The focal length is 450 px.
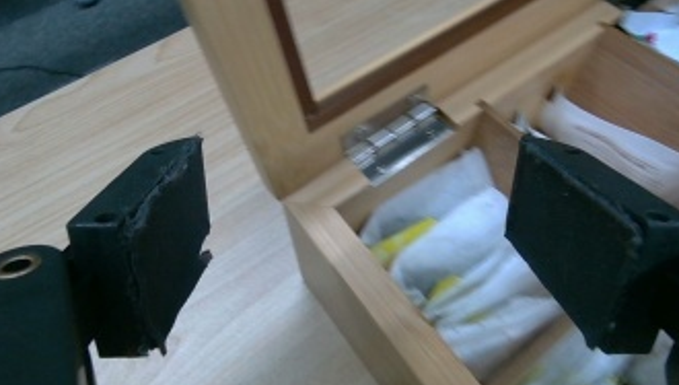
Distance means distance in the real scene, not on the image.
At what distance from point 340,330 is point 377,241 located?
0.159 ft

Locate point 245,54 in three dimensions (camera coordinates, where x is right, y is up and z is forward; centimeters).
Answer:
(-2.4, 3.6, 11.4)

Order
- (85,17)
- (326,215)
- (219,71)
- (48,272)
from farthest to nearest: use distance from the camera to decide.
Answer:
(85,17) → (326,215) → (219,71) → (48,272)

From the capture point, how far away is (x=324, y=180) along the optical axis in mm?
148

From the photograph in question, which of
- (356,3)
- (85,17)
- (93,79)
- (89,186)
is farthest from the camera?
(85,17)

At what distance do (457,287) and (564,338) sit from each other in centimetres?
3.8

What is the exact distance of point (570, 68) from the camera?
0.19 m

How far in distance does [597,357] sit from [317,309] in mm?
108

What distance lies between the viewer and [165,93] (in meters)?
0.27

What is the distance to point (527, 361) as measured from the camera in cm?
12.4

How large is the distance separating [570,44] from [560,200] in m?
0.13

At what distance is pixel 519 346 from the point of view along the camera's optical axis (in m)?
0.13

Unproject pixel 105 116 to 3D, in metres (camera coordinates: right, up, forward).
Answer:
(-0.139, 0.045, 0.260)

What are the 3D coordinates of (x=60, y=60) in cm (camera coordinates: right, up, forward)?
(-78.5, 37.0, 121.8)

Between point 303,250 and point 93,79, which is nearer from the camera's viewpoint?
point 303,250

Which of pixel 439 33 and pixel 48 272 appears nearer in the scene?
pixel 48 272

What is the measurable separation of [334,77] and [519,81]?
0.421 ft

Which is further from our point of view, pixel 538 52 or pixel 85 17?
pixel 85 17

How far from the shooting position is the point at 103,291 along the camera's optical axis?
0.237 ft

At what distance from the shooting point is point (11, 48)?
1245 mm

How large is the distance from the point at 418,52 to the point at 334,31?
15.1 centimetres

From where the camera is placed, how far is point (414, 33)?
0.946 feet

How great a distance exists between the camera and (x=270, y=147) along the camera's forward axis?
13.3 centimetres
